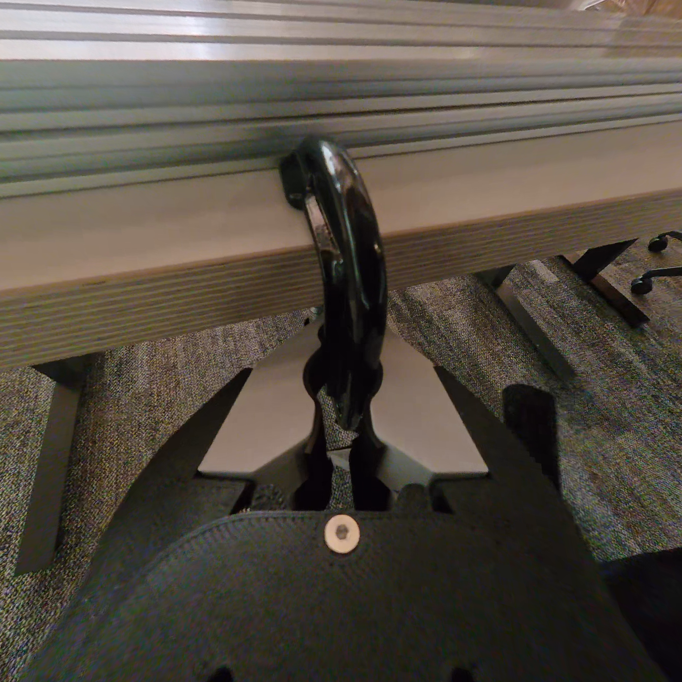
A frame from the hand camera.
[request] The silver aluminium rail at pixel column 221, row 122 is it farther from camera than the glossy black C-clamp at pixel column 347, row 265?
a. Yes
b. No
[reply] a
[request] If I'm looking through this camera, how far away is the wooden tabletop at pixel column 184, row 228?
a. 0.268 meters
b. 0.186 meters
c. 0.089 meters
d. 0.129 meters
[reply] c
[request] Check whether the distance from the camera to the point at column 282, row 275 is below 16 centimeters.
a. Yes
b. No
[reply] a
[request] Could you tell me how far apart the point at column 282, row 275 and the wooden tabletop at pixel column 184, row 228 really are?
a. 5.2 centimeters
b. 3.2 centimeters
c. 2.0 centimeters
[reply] b
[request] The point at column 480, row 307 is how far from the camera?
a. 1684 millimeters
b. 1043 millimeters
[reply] b
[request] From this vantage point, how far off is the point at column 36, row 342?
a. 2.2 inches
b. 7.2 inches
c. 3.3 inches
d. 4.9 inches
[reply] c
